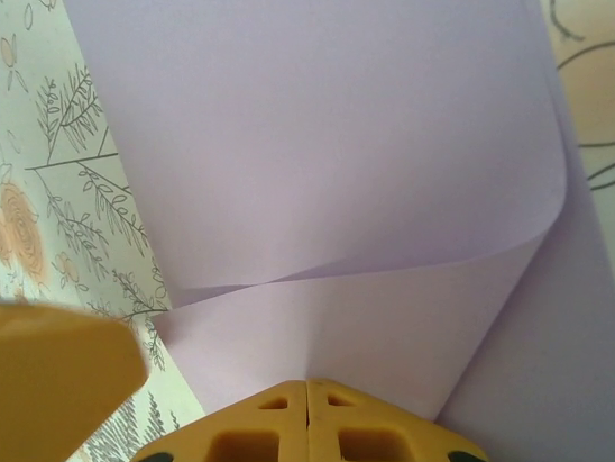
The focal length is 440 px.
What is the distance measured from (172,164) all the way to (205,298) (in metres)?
0.033

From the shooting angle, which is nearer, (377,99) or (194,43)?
(377,99)

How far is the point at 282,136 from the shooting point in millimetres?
79

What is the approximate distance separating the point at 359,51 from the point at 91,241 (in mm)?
117

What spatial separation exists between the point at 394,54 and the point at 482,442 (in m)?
0.060

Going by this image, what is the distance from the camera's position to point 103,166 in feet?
0.414

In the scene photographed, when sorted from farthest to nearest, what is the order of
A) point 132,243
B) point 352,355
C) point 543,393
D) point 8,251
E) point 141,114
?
1. point 8,251
2. point 132,243
3. point 141,114
4. point 352,355
5. point 543,393

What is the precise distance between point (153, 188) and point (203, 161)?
0.078 feet

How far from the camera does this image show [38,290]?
20.0 centimetres

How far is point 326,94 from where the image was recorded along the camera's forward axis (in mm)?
71

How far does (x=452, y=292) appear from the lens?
0.213 feet

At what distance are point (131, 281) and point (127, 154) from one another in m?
0.040

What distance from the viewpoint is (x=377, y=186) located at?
6.9 centimetres

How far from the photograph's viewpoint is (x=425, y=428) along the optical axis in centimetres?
6.9

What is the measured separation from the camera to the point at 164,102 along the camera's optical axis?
0.325 feet

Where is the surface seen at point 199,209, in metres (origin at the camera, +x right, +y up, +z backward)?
(-0.025, 0.005, -0.101)

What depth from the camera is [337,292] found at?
0.263 feet

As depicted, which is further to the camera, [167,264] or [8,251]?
[8,251]

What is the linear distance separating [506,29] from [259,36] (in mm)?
41

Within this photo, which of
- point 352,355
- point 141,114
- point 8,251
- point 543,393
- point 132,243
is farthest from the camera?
point 8,251

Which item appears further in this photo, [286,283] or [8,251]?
[8,251]

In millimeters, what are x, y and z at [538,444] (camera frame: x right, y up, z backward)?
(33, -31, -63)

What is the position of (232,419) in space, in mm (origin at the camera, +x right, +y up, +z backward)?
(-12, -31, -73)
